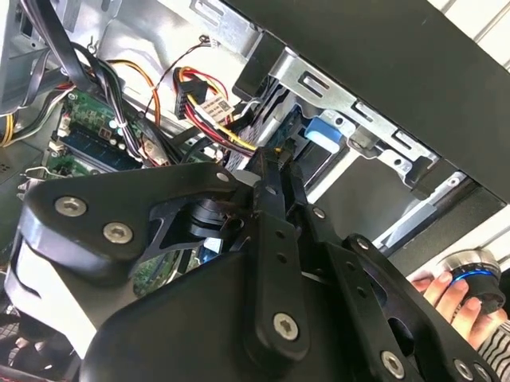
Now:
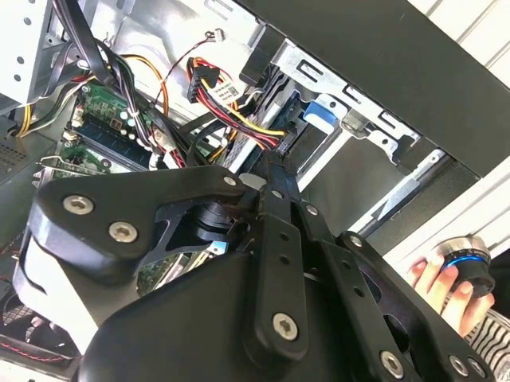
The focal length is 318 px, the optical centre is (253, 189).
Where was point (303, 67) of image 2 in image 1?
[306, 80]
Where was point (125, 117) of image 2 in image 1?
[114, 126]
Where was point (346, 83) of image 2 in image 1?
[355, 99]
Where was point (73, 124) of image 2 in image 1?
[59, 134]
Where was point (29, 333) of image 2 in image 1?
[14, 355]
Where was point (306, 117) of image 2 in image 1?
[307, 134]
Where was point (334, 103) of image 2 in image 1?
[340, 120]
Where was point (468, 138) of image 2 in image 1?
[494, 160]
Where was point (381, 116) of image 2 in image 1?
[395, 135]
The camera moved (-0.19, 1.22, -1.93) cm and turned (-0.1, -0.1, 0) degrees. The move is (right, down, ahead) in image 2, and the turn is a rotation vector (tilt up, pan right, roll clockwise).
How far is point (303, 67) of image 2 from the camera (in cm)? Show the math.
Match in image 1: (306, 80)
Lens distortion: small
With the camera's turn undone = (306, 80) rotated by (0.1, 0.1, 0) degrees = (307, 79)
Parallax in y = 79 − 67 = 12 px
Pixels from centre = 79 − 189 = -110 px
Depth = (focal length × move down − pixels from centre × move ahead) ÷ parallax = (318 × 1.22 − (-110) × (-1.93)) ÷ 12 = (387.96 − 212.3) ÷ 12 = 175.66 ÷ 12 = 14.6 cm
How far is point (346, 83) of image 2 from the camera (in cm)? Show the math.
Match in image 1: (355, 99)
Lens distortion: small
With the camera's turn undone = (355, 99) rotated by (0.1, 0.1, 0) degrees = (356, 98)
Parallax in y = 98 − 83 = 15 px
Pixels from centre = 98 − 189 = -91 px
Depth = (focal length × move down − pixels from centre × move ahead) ÷ parallax = (318 × 1.22 − (-91) × (-1.93)) ÷ 15 = (387.96 − 175.63) ÷ 15 = 212.33 ÷ 15 = 14.2 cm
